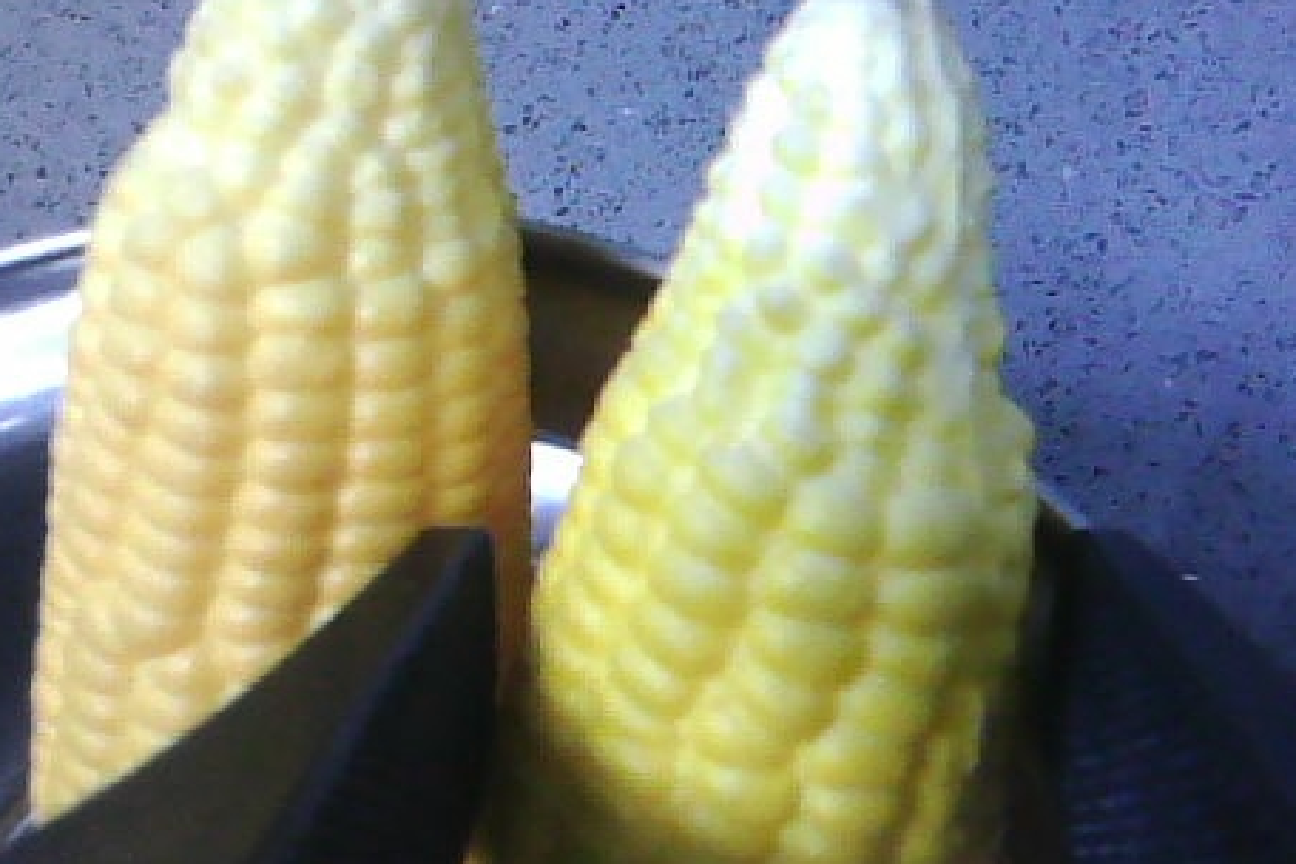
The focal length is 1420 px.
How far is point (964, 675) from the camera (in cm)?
10.2
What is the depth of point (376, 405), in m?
0.112
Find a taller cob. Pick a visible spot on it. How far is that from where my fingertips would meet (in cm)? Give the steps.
Where the fingertips would meet: pixel (790, 645), depth ≈ 12.0 cm
Taller cob: pixel (277, 359), depth ≈ 10.9 cm
Forward = object depth - fingertip depth = 10.9 - 12.0 = -1.1 cm
Right of the fingertips ≈ -3.9 cm
Down from the fingertips ≈ -2.5 cm
Distance = √(forward² + right² + down²) = √((-1.1)² + (-3.9)² + (-2.5)²) = 4.8 cm
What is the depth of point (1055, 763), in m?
0.120
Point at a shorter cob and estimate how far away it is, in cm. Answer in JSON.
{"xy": [800, 498], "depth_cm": 9.6}
